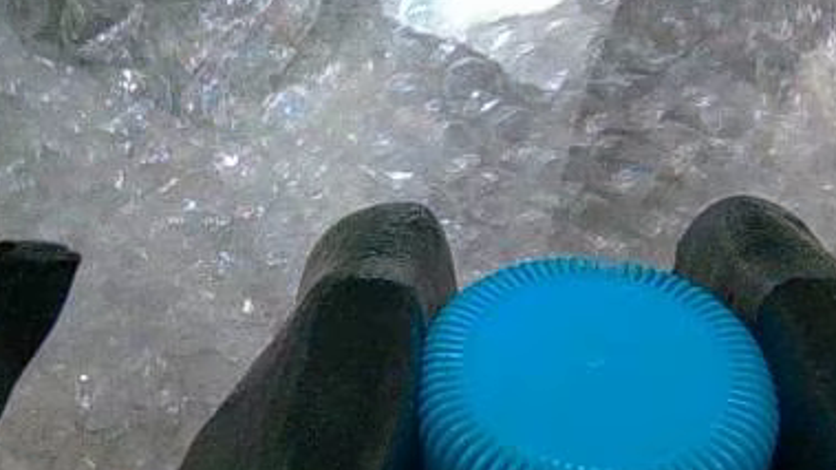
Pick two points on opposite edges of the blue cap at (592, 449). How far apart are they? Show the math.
Physical size ≈ 2.6 cm
Opposite edges: (424, 449), (773, 449)
Apparent size = 773 − 424 = 349 px
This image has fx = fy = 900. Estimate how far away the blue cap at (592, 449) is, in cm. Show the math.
Distance = focal length × physical size / apparent size = 900 × 2.6 / 349 = 6.7 cm
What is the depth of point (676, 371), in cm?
7.0
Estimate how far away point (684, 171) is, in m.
0.190
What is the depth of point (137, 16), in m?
0.125
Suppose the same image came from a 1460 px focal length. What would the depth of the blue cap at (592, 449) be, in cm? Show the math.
Distance = focal length × physical size / apparent size = 1460 × 2.6 / 349 = 10.9 cm
